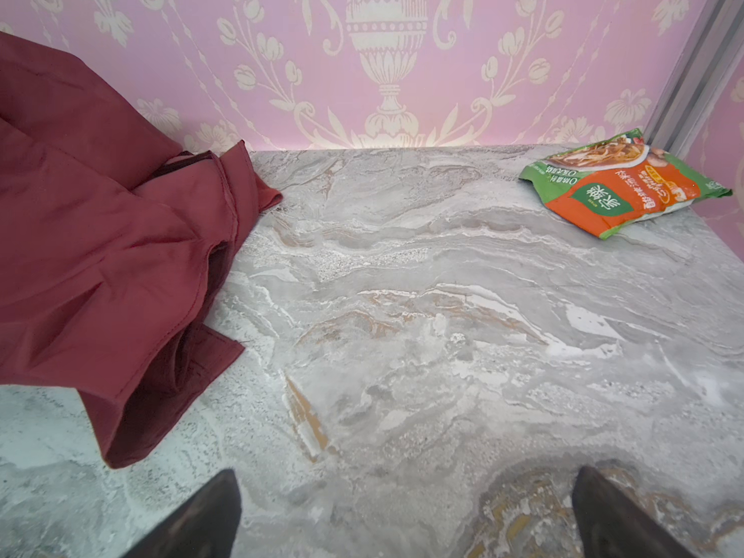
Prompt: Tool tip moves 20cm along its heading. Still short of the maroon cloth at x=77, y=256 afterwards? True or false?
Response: false

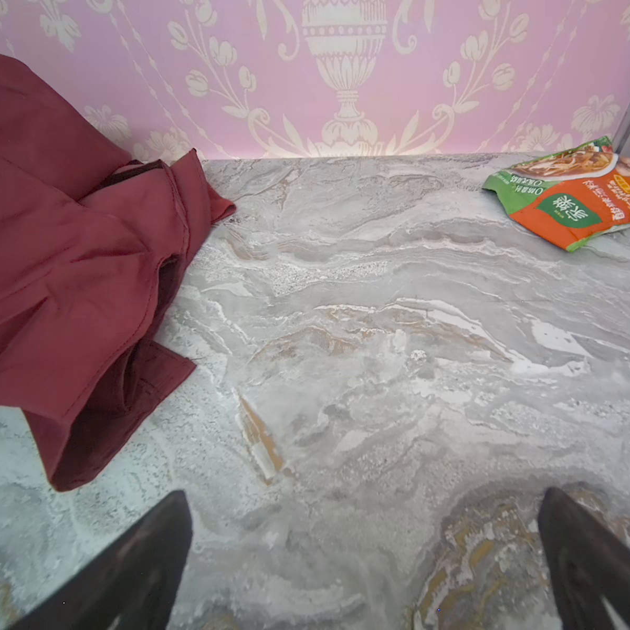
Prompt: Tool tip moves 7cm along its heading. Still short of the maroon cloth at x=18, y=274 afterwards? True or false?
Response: true

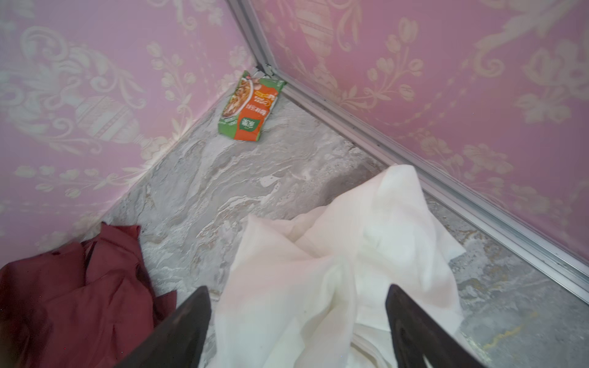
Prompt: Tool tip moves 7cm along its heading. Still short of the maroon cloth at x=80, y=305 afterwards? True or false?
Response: true

